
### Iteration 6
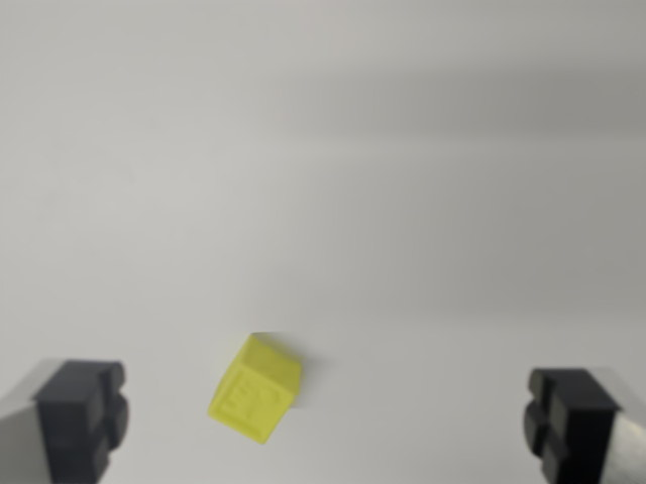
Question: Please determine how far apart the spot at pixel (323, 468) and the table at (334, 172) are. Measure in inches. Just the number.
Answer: 10.9


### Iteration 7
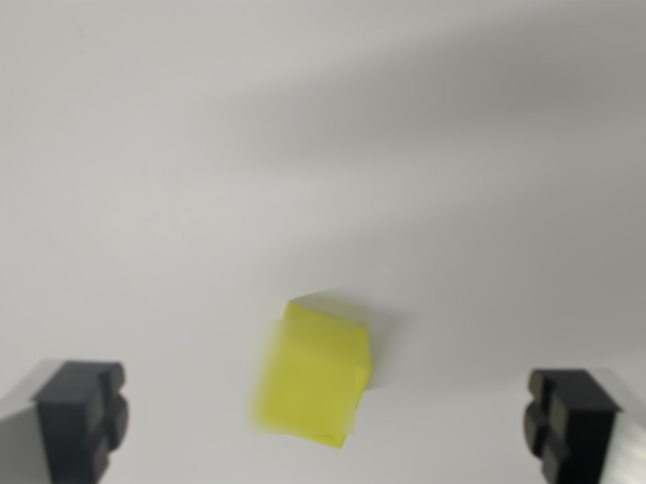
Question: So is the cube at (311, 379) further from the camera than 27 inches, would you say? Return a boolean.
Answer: False

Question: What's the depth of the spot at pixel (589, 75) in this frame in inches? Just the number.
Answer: 11.4

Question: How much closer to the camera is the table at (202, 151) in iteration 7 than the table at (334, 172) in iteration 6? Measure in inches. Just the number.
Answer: 4.7

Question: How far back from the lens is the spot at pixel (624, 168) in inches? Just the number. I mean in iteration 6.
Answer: 16.4

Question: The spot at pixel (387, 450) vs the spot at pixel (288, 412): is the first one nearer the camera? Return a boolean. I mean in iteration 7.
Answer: False

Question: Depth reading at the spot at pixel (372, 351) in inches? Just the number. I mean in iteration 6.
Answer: 17.9

